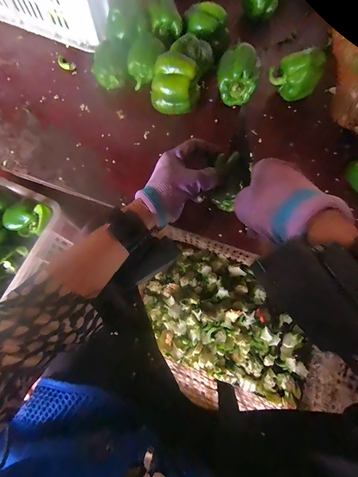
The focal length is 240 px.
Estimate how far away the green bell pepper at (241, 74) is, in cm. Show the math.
Edges: (239, 42), (239, 106)
Real size ≈ 10.8 cm
Size in pixels = 106 - 42 = 64 px
Distance = focal length × real size / size in pixels = 240 × 10.8 / 64 = 40.5 cm
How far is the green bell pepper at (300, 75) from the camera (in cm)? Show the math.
Edges: (277, 92), (326, 54)
Real size ≈ 10.5 cm
Size in pixels = √((326 - 277)² + (92 - 54)²) = 62 px
Distance = focal length × real size / size in pixels = 240 × 10.5 / 62 = 40.6 cm
